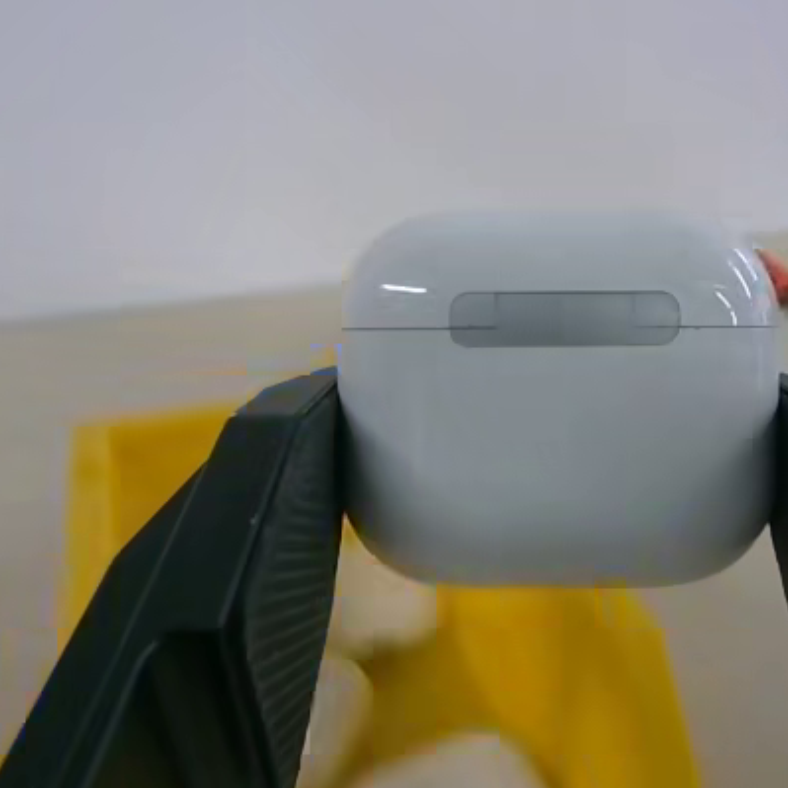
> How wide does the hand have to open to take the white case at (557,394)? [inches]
2
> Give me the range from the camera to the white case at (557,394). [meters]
0.09
